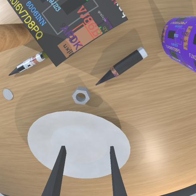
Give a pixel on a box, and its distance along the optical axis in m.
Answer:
(67, 23), 0.140 m

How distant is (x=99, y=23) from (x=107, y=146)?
245 mm

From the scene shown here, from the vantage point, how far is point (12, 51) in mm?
197

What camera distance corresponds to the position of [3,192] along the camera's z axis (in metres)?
0.59

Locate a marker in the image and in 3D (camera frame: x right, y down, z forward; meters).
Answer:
(124, 64), at (0.038, -0.048, 0.191)

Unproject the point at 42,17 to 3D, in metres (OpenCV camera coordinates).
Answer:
(-0.066, -0.096, 0.135)

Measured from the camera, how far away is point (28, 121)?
270mm

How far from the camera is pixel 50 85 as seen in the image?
22.8 centimetres

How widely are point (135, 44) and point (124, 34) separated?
0.02m

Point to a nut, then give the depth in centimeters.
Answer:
(80, 99), 23.2 centimeters

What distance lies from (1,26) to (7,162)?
0.44m

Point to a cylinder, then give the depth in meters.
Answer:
(2,38), 0.116 meters

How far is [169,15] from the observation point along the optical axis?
16.5cm

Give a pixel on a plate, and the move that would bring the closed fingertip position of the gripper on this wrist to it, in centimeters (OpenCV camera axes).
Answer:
(79, 143), offset (-3.1, 5.1, 16.6)

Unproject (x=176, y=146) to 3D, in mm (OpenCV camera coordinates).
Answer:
(205, 127, 300)

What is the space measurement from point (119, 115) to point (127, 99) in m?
0.04

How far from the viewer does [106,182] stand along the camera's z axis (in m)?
0.39

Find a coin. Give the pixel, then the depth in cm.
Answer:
(8,94), 23.6 cm

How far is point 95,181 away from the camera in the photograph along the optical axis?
0.38m

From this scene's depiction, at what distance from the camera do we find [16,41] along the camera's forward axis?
150mm
